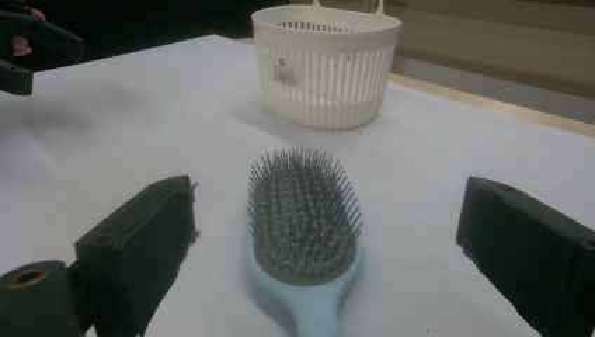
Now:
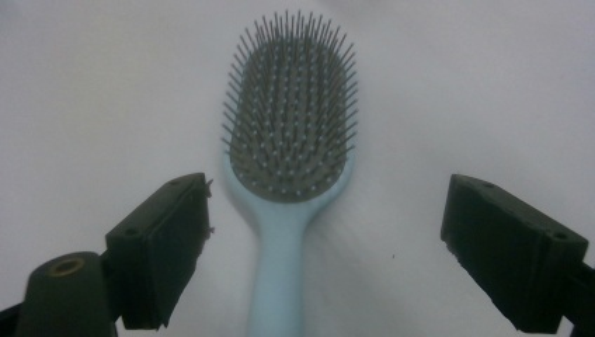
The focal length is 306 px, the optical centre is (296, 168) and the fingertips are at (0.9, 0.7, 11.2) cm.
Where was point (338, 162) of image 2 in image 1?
[351, 244]
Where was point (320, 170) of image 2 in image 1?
[337, 252]
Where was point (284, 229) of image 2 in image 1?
[317, 308]
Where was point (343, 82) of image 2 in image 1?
[342, 187]
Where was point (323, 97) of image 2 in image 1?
[330, 200]
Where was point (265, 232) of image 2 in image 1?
[298, 315]
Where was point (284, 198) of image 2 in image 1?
[311, 281]
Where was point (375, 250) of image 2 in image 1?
[409, 328]
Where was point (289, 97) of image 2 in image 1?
[302, 202]
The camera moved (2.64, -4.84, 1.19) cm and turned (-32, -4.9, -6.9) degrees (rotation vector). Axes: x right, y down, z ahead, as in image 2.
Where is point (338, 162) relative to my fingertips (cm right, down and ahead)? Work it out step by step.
Same point in image 1: (351, 244)
Lens distortion: small
Corrected for the turn = (351, 244) rotated by (32, 4.9, 6.9) degrees = (381, 77)
Shift in y = 77 - 162 = -85 px
Pixels from centre = 77 - 168 = -91 px
Depth = (focal length · move down - pixels from centre · move ahead) / shift = (306 · (-4.84) - (-91) · 1.19) / (-85) = (-1481.04 - (-108.29)) / (-85) = -1372.75 / (-85) = 16.1 cm
Right of the camera = (x - centre x) · depth / focal length = (338 - 296) · 16.1 / 306 = 2.2 cm
Down from the camera = (y - centre y) · depth / focal length = (162 - 168) · 16.1 / 306 = -0.3 cm
From the fingertips = (right, down, depth) - fingertips = (2.2, -0.3, 16.1) - (0.9, 0.7, 11.2) = (1.3, -1.0, 4.9) cm
Would the fingertips close on that exact spot? no
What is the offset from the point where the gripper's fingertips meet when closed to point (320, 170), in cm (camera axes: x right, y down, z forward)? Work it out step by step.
Same point in image 1: (337, 252)
Lens distortion: small
Corrected for the turn = (337, 252) rotated by (32, 4.9, 6.9) degrees = (365, 83)
Shift in y = 83 - 170 = -87 px
Pixels from centre = 83 - 168 = -85 px
Depth = (focal length · move down - pixels from centre · move ahead) / shift = (306 · (-4.84) - (-85) · 1.19) / (-87) = (-1481.04 - (-101.15)) / (-87) = -1379.89 / (-87) = 15.9 cm
Right of the camera = (x - centre x) · depth / focal length = (320 - 296) · 15.9 / 306 = 1.2 cm
Down from the camera = (y - centre y) · depth / focal length = (170 - 168) · 15.9 / 306 = 0.1 cm
From the fingertips = (right, down, depth) - fingertips = (1.2, 0.1, 15.9) - (0.9, 0.7, 11.2) = (0.3, -0.6, 4.7) cm
Would the fingertips close on that exact spot? no
